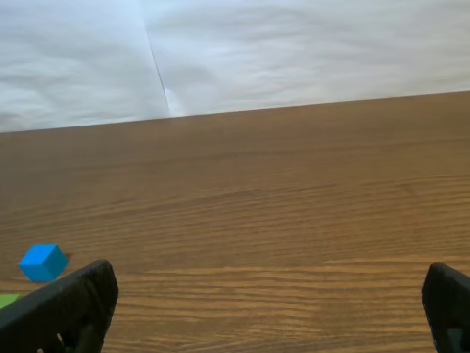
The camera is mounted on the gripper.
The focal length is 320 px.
Depth to the blue cube near (43, 262), please. Answer: around 12.3 inches
Which direction, left or right, aligns the end effector with the blue cube near (43, 262)? Answer: left
